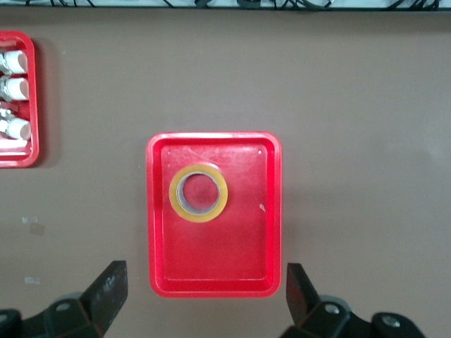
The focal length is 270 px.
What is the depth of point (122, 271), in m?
0.15
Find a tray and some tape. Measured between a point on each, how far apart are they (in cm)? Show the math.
Tray: at (211, 260), depth ≈ 57.2 cm
Tape: at (199, 191), depth ≈ 56.5 cm
Offset in the image plane ≈ 14.7 cm
Depth offset = 57.2 - 56.5 = 0.7 cm
Distance = sqrt(offset in the image plane^2 + depth offset^2) = sqrt(14.7^2 + 0.7^2) = 14.7 cm
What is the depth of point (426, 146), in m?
0.56
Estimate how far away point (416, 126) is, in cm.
55.4
